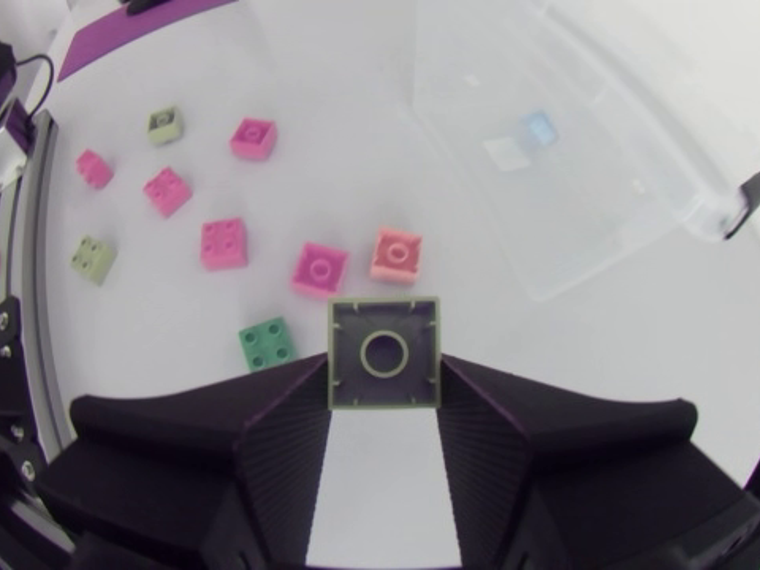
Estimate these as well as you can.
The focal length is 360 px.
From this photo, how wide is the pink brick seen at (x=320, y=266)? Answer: 3 cm
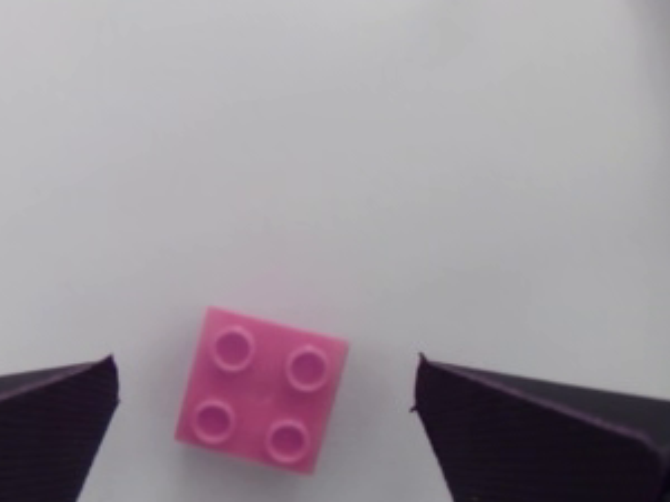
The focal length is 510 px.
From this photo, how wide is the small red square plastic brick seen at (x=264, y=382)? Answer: 3 cm
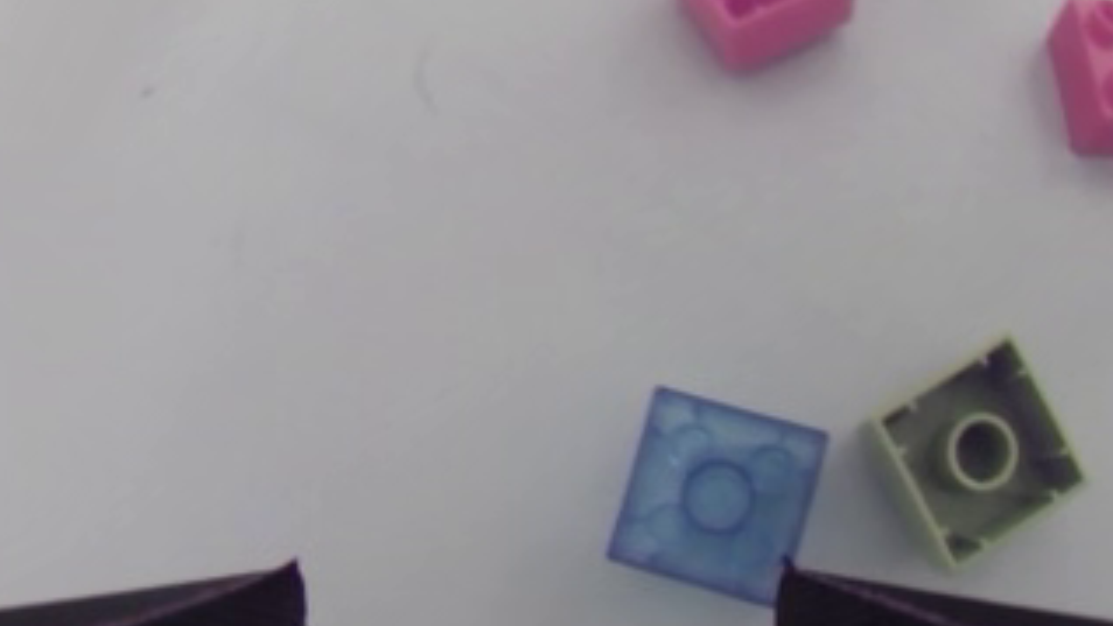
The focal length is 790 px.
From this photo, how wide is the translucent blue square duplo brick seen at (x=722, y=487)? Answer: 3 cm
